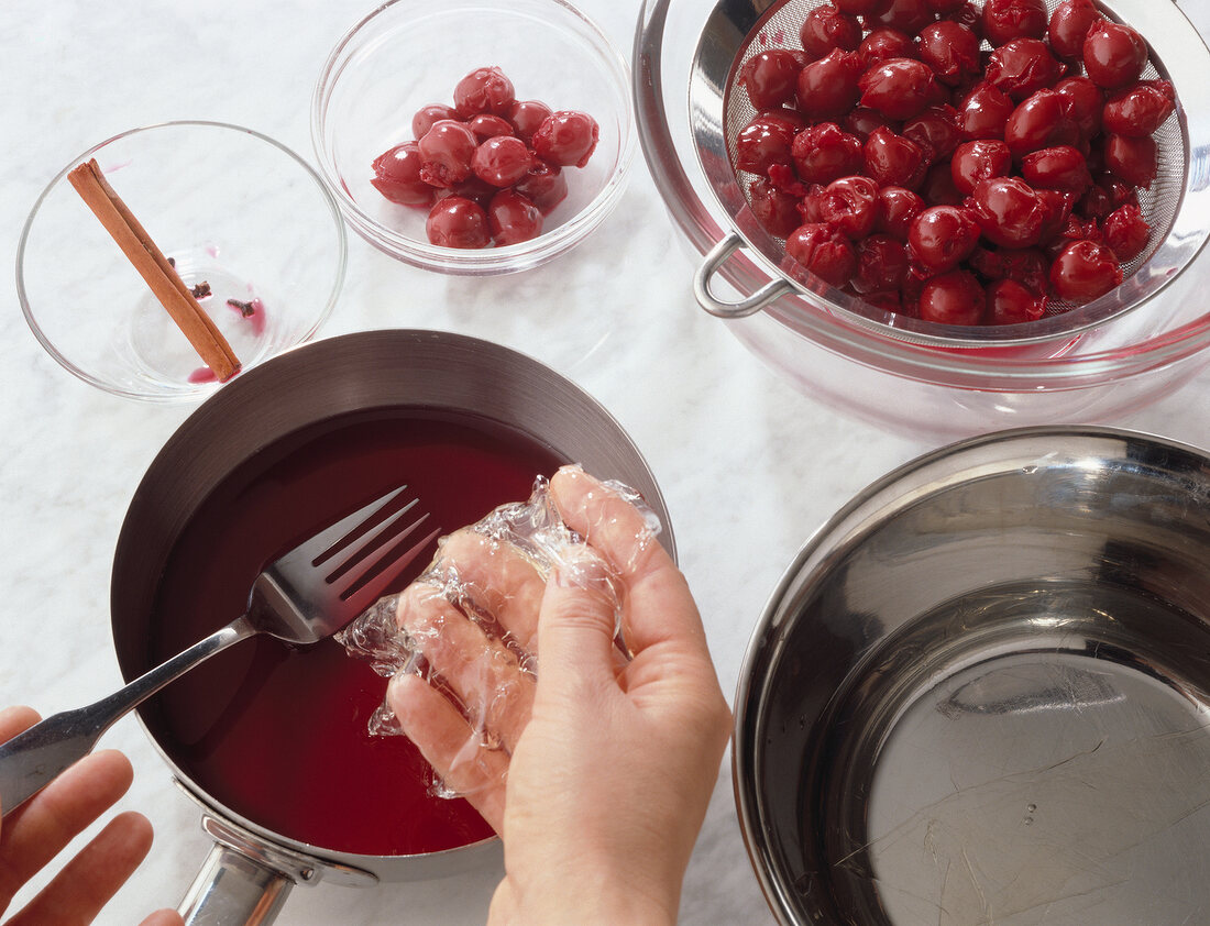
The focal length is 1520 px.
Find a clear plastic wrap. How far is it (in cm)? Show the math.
Pixel: (488, 623)
Edge pixels: (399, 734), (607, 482)
Size in pixels = √((607 − 399)² + (734 − 482)²) = 327 px
True size ≈ 9.7 cm
Distance from the camera = focal length × true size ÷ size in pixels = 1520 × 9.7 ÷ 327 = 45.1 cm
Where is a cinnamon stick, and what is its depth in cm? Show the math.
Pixel: (155, 269)
Edge pixels: (80, 166), (232, 374)
Size in pixels = √((232 − 80)² + (374 − 166)²) = 258 px
True size ≈ 8.7 cm
Distance from the camera = focal length × true size ÷ size in pixels = 1520 × 8.7 ÷ 258 = 51.3 cm
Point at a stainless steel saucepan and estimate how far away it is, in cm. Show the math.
Pixel: (246, 432)
Edge pixels: (184, 912), (426, 335)
Size in pixels = √((426 − 184)² + (912 − 335)²) = 626 px
True size ≈ 19.3 cm
Distance from the camera = focal length × true size ÷ size in pixels = 1520 × 19.3 ÷ 626 = 46.9 cm
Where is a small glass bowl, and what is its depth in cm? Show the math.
Pixel: (206, 240)
Edge pixels: (24, 312), (334, 206)
Size in pixels = √((334 − 24)² + (312 − 206)²) = 328 px
True size ≈ 11.7 cm
Distance from the camera = focal length × true size ÷ size in pixels = 1520 × 11.7 ÷ 328 = 54.2 cm
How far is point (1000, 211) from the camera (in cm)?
46.2
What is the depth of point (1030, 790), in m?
0.475
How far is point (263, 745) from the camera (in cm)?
45.3
